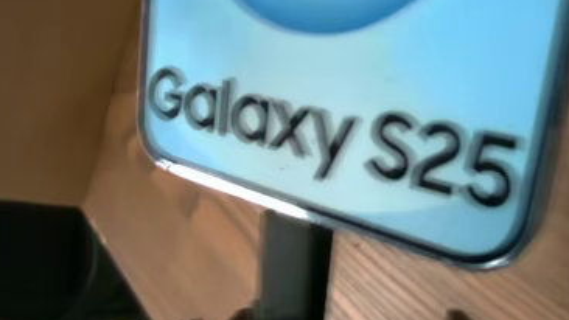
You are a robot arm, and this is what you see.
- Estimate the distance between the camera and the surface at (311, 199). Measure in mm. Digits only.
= 70
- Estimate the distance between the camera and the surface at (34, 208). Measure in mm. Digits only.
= 1232
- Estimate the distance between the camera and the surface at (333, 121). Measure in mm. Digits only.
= 67
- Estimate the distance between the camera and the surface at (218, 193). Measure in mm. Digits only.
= 544
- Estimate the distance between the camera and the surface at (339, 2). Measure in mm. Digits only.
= 65
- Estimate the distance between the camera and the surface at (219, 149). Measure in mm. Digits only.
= 80
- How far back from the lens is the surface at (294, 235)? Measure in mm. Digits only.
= 83
